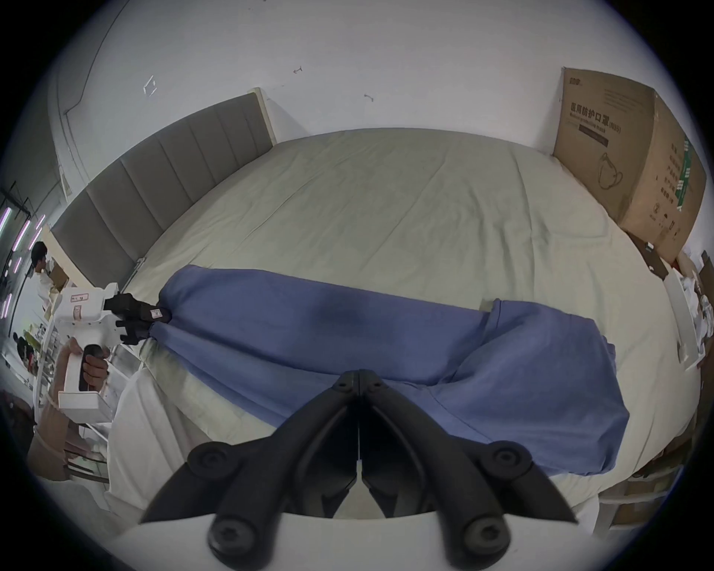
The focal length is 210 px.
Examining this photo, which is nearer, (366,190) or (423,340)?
(423,340)

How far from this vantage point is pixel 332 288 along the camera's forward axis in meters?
0.250

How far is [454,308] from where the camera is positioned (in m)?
0.205

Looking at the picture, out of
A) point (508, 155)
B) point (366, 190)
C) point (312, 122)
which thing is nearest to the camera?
point (366, 190)

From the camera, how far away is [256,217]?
40.9 cm

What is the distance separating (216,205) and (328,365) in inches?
24.35

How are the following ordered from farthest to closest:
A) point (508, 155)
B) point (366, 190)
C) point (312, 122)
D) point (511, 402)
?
point (312, 122), point (508, 155), point (366, 190), point (511, 402)

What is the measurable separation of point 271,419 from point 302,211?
0.353 m

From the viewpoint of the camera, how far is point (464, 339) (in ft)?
0.598

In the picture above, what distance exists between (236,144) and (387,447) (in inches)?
45.24

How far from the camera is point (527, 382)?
5.57 inches

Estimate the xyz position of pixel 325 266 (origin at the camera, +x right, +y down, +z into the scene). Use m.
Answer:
(-0.042, -0.027, 0.284)

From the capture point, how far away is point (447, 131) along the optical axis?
720 millimetres

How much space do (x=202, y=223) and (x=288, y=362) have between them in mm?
510

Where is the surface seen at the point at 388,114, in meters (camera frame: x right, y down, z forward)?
(0.146, -0.799, 0.768)

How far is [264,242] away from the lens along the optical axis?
1.130 feet

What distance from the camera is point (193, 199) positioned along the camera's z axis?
633 mm

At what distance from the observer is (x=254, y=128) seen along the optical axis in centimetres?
80.9

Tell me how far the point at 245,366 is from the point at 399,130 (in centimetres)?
99.8

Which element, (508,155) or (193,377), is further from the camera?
(508,155)

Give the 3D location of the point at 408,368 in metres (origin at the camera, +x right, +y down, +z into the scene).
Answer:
(0.047, 0.075, 0.179)

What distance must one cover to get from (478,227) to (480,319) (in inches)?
6.85
